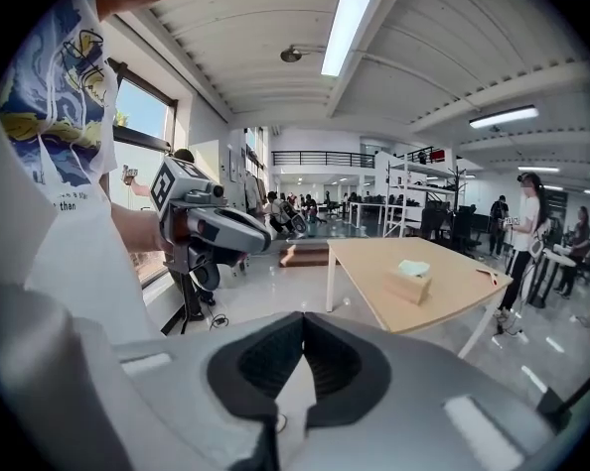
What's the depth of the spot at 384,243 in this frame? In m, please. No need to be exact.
Around 1.1 m.

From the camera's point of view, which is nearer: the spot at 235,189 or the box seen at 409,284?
The box seen at 409,284, by the look of it.

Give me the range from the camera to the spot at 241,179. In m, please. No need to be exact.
Depth: 2.2 m.

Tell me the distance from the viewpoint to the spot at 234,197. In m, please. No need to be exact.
I'd estimate 1.9 m.

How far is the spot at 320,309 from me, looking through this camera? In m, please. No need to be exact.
I'd say 1.5 m.

